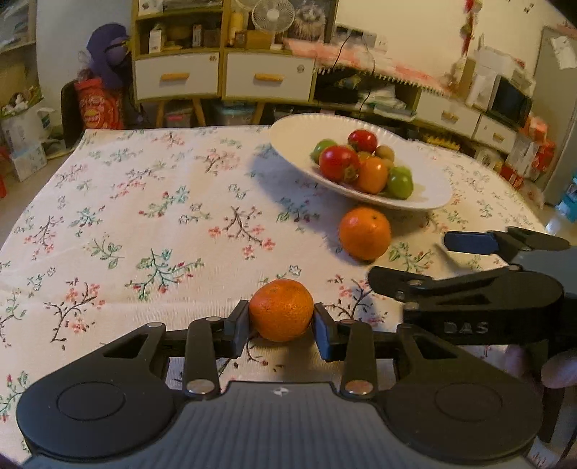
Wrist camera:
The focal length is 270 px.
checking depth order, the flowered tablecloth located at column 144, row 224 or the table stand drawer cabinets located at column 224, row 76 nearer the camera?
The flowered tablecloth
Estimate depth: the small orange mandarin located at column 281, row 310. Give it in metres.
0.132 m
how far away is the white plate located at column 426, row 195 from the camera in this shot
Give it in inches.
9.9 in
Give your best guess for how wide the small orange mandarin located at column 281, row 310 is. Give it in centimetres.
3.3 cm
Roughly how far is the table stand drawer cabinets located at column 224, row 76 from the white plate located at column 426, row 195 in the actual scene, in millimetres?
1009 mm
